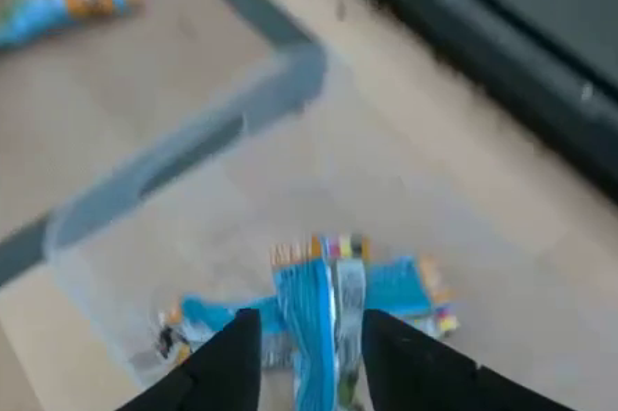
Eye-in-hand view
up or down, end-effector frame, gripper line to the blue bar at <312, 343>, how far
down: 0.043 metres
